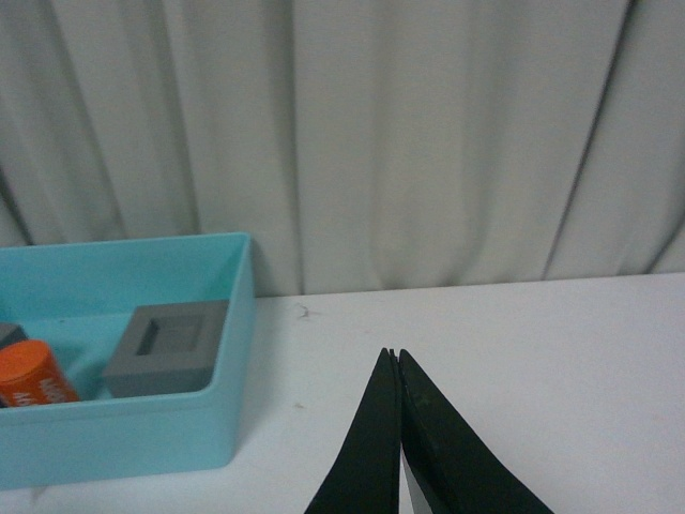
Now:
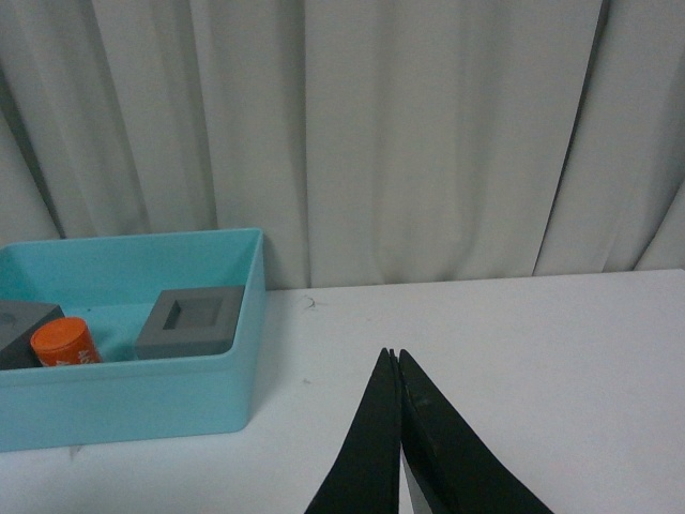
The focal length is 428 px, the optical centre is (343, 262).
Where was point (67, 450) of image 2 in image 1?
[29, 493]
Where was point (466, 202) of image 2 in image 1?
[473, 203]
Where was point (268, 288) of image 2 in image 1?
[256, 297]
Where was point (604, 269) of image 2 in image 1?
[618, 272]
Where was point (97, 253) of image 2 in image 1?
[68, 260]
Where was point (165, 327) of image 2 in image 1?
[139, 352]
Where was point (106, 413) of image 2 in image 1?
[71, 454]
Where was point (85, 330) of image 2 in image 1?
[48, 355]
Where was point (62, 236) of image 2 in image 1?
[28, 241]
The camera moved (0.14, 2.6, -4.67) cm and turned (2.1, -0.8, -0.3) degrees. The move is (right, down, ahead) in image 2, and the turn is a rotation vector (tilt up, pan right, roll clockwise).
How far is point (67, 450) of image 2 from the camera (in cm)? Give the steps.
Same point in image 1: (29, 493)
Lens distortion: small
With the camera's turn undone = (29, 493) rotated by (-2.1, 0.8, 0.3) degrees = (31, 510)
Parallax in y = 510 - 450 = 60 px
Pixels from centre = 510 - 262 = 248 px
Depth = (focal length × move down - pixels from centre × move ahead) / parallax = (428 × 2.6 - 248 × (-4.67)) / 60 = (1112.8 - (-1158.16)) / 60 = 2270.96 / 60 = 37.8 cm
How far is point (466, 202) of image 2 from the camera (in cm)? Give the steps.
Same point in image 1: (473, 203)
Lens distortion: small
With the camera's turn undone = (473, 203) rotated by (-2.1, 0.8, 0.3) degrees = (479, 219)
Parallax in y = 219 - 202 = 17 px
Pixels from centre = 219 - 262 = -43 px
Depth = (focal length × move down - pixels from centre × move ahead) / parallax = (428 × 2.6 - (-43) × (-4.67)) / 17 = (1112.8 - 200.81) / 17 = 911.99 / 17 = 53.6 cm
